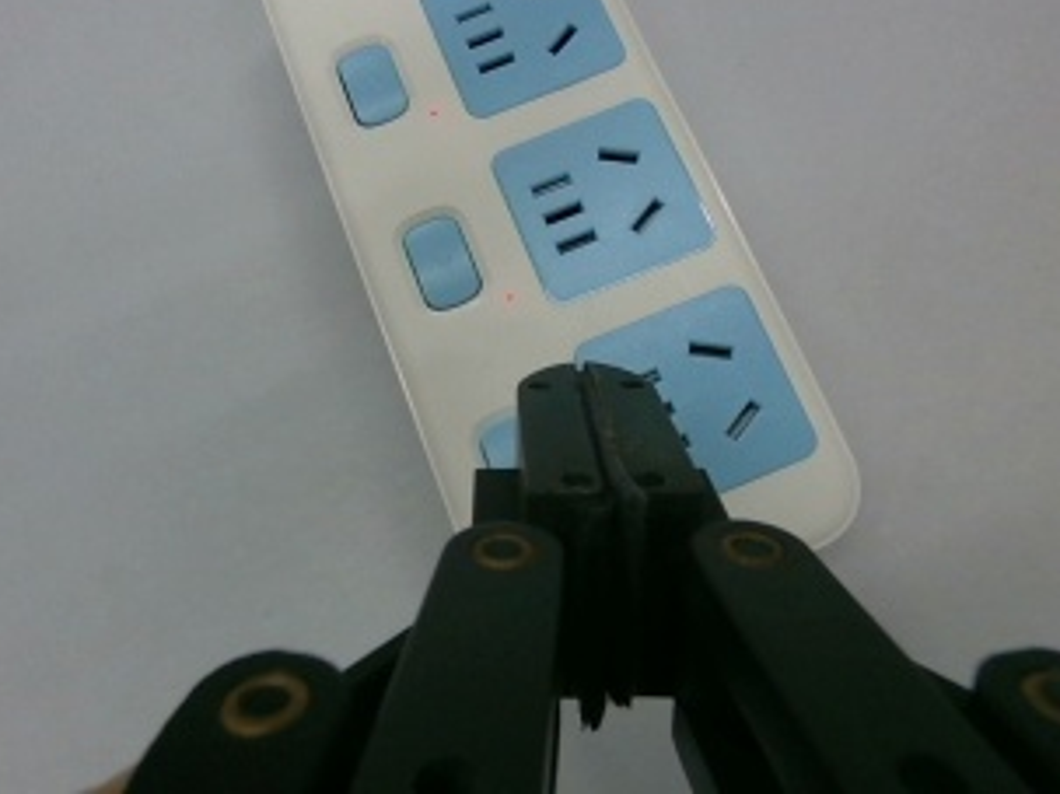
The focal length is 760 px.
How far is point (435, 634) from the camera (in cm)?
6.0
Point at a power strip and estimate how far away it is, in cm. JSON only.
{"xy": [550, 250], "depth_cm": 14.4}
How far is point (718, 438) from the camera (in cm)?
13.5
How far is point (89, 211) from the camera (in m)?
0.18
